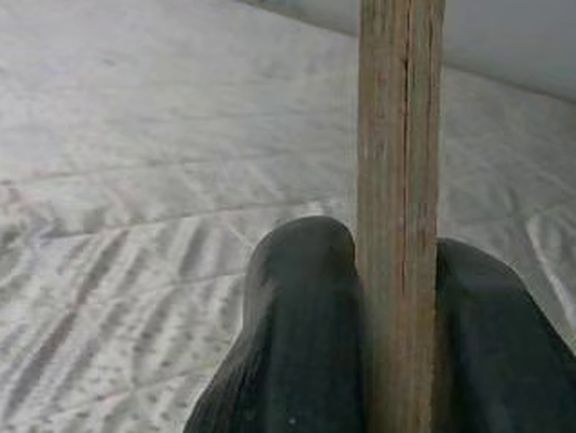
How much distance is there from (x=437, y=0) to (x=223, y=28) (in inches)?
46.47

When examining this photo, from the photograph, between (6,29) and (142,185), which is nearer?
(142,185)

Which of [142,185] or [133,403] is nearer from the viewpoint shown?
[133,403]

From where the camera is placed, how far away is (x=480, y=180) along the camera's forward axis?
989 mm

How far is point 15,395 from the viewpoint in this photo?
1.695 ft

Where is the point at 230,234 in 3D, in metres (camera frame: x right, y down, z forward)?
(-0.056, 0.018, 0.739)

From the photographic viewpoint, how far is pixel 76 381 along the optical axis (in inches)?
21.23

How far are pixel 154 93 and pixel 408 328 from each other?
2.993ft

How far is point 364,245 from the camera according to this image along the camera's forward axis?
0.077 meters

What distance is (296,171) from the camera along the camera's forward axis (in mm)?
879

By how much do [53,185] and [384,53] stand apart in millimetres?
700

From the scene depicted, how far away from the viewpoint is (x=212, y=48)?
1133 mm

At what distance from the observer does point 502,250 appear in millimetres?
853

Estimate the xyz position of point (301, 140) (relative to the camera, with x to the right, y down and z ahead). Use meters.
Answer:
(0.019, -0.098, 0.952)

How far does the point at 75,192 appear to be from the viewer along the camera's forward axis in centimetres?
73.4

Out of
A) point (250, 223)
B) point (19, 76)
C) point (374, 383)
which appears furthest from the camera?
point (19, 76)

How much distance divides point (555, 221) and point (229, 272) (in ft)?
1.580

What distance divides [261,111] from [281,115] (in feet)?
0.095

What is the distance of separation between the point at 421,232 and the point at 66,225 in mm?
649

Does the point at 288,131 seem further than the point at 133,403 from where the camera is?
Yes

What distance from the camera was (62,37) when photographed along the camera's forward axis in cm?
102.6

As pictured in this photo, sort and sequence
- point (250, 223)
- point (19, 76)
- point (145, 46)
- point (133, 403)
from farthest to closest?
point (145, 46), point (19, 76), point (250, 223), point (133, 403)

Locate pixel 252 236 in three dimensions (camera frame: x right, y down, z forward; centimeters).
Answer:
(-3.4, 2.0, 74.5)
